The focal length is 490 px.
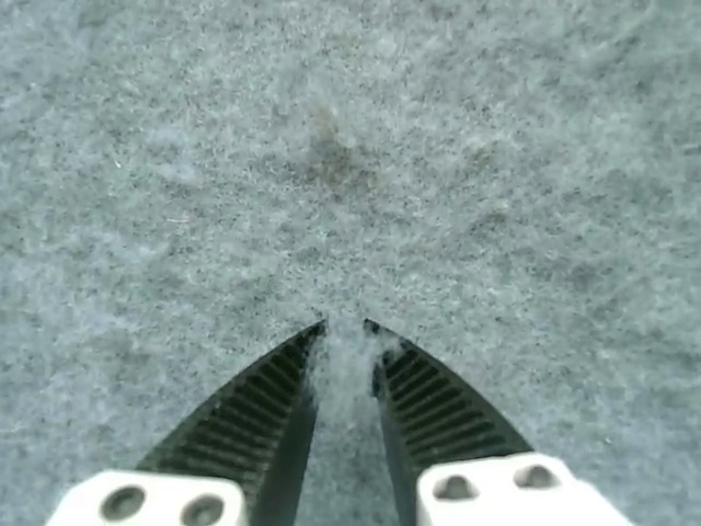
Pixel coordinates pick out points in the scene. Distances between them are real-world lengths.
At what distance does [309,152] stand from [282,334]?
2.08 inches

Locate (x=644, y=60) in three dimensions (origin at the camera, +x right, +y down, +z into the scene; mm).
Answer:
(81, -56, 137)

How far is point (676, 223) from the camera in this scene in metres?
0.13

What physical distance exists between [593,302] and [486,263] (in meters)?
0.03

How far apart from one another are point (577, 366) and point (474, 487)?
0.233 ft

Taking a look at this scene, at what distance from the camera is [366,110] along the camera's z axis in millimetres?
143

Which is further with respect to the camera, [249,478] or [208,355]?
[208,355]

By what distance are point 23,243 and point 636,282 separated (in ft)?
0.58

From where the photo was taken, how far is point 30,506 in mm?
141

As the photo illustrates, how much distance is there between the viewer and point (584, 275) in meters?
0.13

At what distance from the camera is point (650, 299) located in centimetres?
13.1

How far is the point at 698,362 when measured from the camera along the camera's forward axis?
12.8 cm

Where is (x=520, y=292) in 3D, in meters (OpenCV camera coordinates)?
(0.046, 0.008, 0.134)

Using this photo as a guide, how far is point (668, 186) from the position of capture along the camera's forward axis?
0.437 ft

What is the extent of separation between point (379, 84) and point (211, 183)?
57 mm

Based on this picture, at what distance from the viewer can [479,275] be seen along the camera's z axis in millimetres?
135

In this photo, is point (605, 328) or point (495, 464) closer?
point (495, 464)

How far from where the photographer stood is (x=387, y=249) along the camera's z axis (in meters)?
0.14

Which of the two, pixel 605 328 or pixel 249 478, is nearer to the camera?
pixel 249 478

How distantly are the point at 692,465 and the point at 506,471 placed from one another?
83 millimetres

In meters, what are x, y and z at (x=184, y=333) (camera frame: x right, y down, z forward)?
(-0.047, 0.020, 0.141)
